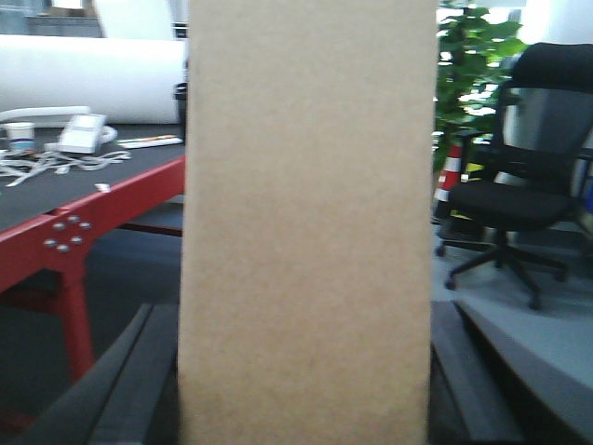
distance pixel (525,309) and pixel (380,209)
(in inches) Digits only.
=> 103.1
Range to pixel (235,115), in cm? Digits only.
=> 8.5
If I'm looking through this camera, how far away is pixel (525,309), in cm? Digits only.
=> 239.2
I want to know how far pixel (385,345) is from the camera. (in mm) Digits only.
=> 87
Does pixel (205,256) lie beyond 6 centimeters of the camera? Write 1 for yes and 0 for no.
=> 1
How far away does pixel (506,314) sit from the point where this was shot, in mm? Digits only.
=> 2335
